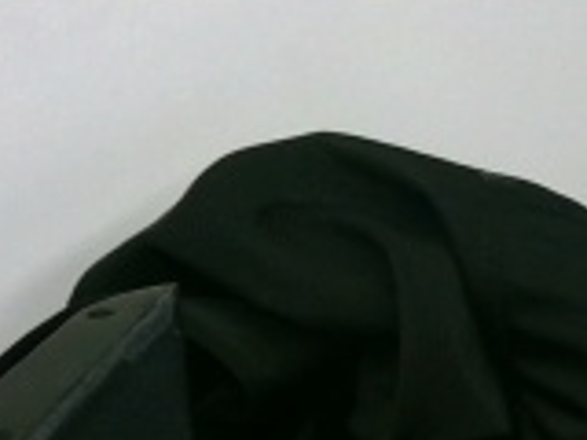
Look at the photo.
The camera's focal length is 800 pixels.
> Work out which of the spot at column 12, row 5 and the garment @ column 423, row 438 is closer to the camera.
garment @ column 423, row 438
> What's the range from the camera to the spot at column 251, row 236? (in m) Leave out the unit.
0.174
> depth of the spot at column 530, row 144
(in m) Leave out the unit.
0.311
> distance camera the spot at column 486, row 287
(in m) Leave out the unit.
0.156
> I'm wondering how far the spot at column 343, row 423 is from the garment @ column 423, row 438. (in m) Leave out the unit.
0.023
